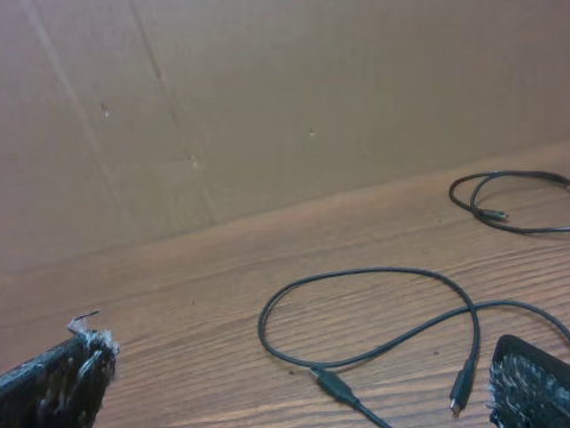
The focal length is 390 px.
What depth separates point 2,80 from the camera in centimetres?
57.4

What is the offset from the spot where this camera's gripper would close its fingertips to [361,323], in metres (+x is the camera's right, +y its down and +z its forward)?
(0.066, 0.067, 0.258)

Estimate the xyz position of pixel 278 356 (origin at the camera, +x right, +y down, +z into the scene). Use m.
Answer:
(-0.005, 0.127, 0.345)

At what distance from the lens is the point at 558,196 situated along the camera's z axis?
0.436 m

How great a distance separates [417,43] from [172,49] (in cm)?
34.2

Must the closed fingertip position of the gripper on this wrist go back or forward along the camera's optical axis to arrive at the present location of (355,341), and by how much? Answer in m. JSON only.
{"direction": "forward", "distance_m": 0.241}

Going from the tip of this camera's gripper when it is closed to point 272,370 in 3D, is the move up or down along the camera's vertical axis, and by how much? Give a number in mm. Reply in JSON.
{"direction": "down", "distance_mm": 102}

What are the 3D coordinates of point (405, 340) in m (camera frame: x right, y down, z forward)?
(0.102, 0.107, 0.320)

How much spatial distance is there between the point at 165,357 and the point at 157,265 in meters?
0.213

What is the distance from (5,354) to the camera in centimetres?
48.5

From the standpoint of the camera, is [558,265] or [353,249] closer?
[558,265]

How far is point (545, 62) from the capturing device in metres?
0.528

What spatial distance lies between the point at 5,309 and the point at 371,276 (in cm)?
54.9

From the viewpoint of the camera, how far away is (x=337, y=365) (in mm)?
318

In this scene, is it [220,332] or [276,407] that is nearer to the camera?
[276,407]

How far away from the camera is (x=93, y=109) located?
58.7 centimetres

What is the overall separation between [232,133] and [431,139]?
30.8 cm

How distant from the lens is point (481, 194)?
0.491m

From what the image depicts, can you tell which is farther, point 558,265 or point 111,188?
point 111,188

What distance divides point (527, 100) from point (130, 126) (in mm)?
600

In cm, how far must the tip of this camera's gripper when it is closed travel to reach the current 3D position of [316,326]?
28.4

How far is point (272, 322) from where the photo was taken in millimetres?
391

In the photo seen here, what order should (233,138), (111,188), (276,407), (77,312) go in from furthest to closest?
(111,188) > (233,138) > (77,312) > (276,407)

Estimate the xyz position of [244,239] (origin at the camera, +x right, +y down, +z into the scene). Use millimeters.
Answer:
(-60, 38, 578)

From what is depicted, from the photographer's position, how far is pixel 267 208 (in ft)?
2.116

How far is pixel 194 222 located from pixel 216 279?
191 mm

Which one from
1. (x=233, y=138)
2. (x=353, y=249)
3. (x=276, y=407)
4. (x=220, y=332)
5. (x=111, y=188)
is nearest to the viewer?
(x=276, y=407)
